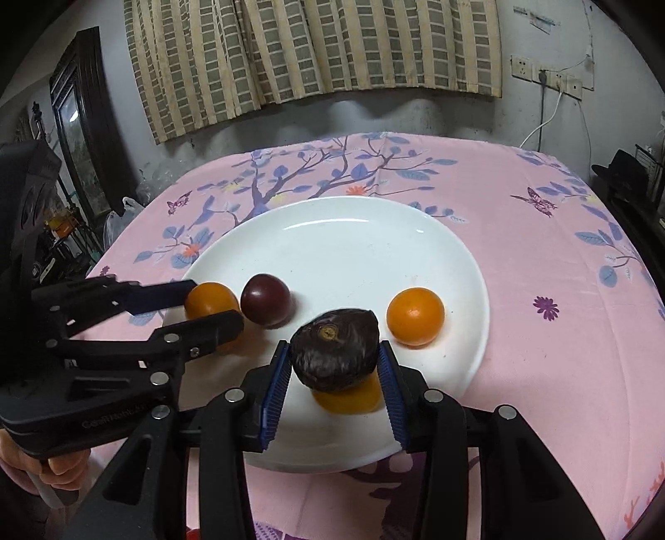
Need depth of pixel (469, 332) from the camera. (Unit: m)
That's 0.143m.
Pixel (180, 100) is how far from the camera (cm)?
Looks like 70.4cm.
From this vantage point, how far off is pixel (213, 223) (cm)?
Close to 33.2cm.
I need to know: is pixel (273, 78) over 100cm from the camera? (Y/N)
N
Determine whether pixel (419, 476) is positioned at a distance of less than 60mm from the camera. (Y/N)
N
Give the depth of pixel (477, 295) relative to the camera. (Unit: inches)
Approximately 6.1in.
